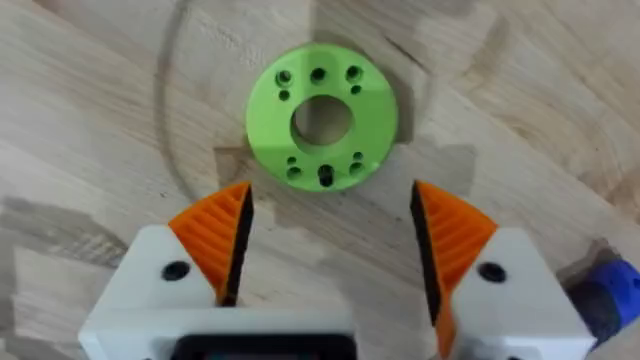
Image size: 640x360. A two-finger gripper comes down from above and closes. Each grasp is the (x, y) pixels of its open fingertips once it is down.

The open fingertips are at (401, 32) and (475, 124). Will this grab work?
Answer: No

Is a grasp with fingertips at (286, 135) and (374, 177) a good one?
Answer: No

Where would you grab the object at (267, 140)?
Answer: [[326, 116], [409, 110]]

